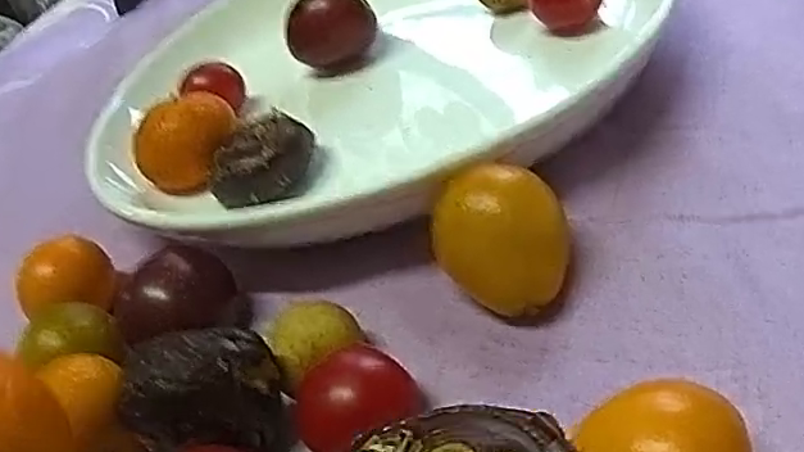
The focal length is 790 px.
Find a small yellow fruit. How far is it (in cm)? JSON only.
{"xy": [500, 225], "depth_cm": 20.5}
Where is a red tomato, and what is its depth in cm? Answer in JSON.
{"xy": [358, 393], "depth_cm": 18.6}
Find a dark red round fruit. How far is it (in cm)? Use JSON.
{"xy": [328, 27], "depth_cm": 32.5}
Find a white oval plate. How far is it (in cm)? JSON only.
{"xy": [457, 85], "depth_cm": 31.0}
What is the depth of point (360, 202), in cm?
21.9
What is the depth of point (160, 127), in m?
0.290
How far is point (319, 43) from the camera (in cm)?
32.8
